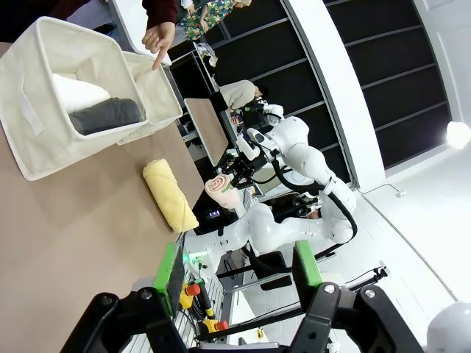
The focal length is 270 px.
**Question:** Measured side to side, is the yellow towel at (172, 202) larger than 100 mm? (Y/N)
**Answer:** N.

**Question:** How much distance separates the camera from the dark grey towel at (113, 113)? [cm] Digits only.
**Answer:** 46.2

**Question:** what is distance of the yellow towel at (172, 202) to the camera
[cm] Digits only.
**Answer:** 71.5

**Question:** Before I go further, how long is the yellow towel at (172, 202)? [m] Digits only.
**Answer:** 0.214

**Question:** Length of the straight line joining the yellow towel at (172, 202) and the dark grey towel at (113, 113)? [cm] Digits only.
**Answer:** 32.0

